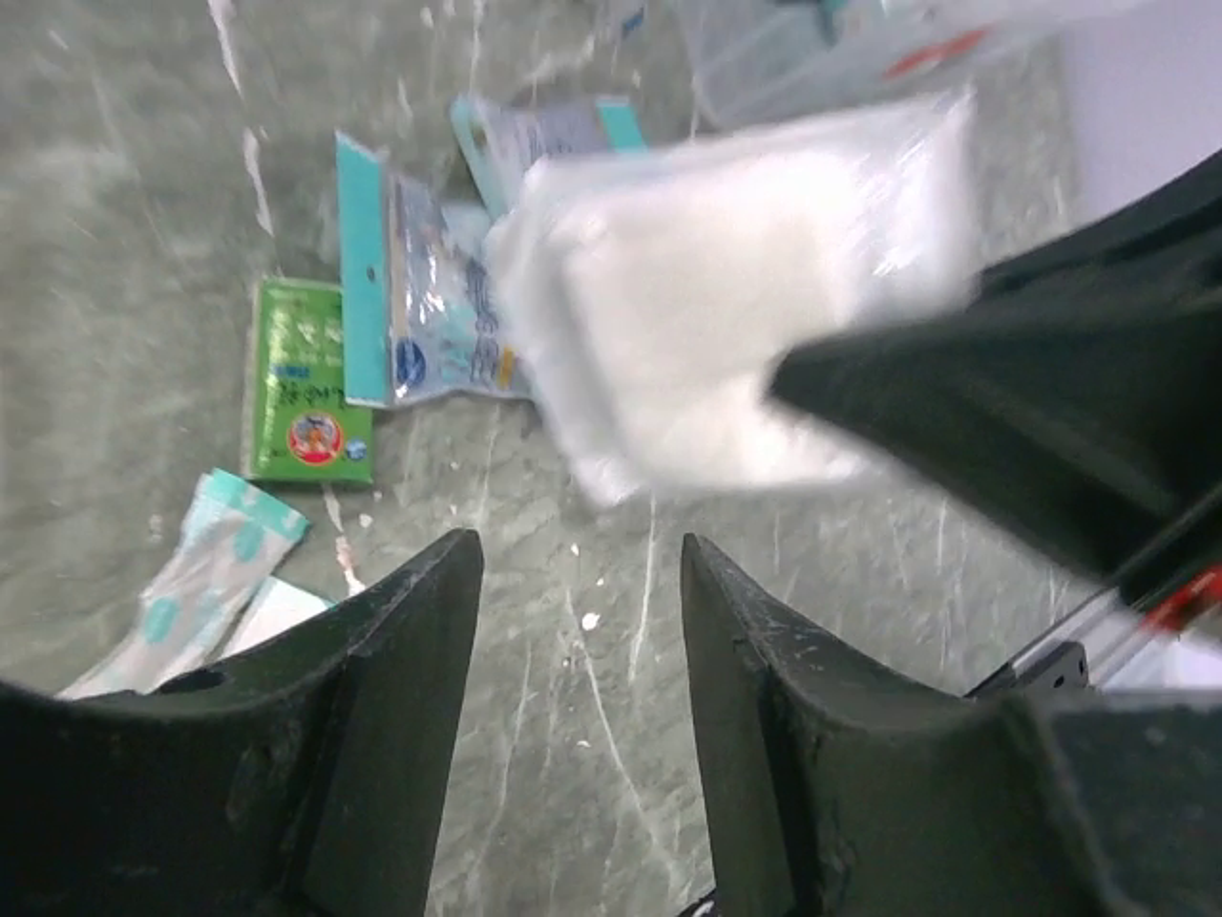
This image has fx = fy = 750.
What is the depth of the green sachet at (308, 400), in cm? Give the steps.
Physical size ≈ 5.6 cm
Edge pixels: (306, 480), (313, 283)
Size in pixels = √((313 − 306)² + (480 − 283)²) = 197 px
Depth = focal length × physical size ÷ size in pixels = 750 × 5.6 ÷ 197 = 21.3 cm
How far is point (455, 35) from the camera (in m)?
0.267
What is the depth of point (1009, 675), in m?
0.474
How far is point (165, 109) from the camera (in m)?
0.212
